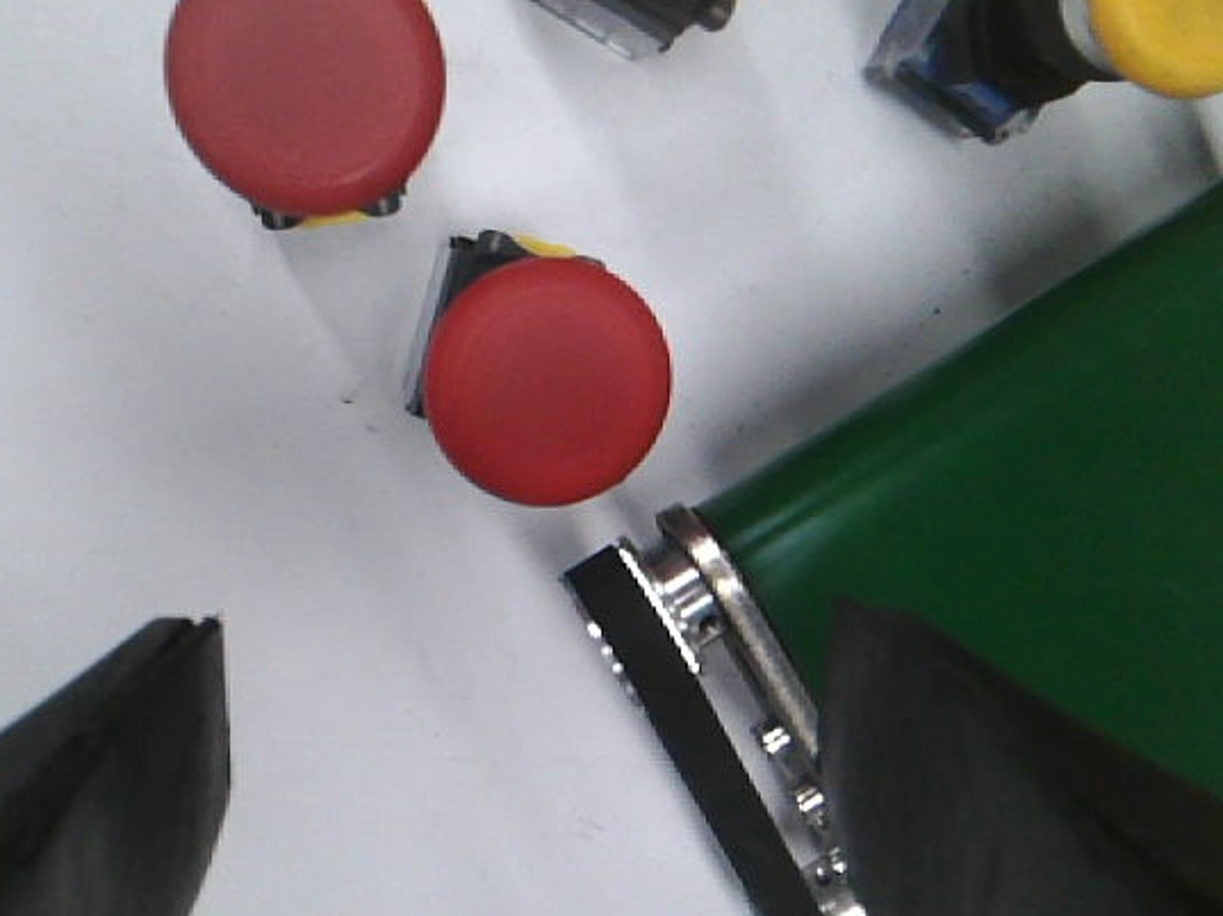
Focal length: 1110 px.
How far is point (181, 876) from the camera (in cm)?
10.6
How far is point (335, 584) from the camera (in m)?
0.245
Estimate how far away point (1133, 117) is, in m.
0.256
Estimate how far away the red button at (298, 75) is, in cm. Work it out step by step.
Physical size ≈ 3.7 cm
Endpoints: (167, 75), (442, 75)
Size in pixels = 442 - 167 = 275 px
Distance from the camera = focal length · physical size / size in pixels = 1110 · 3.7 / 275 = 14.9 cm
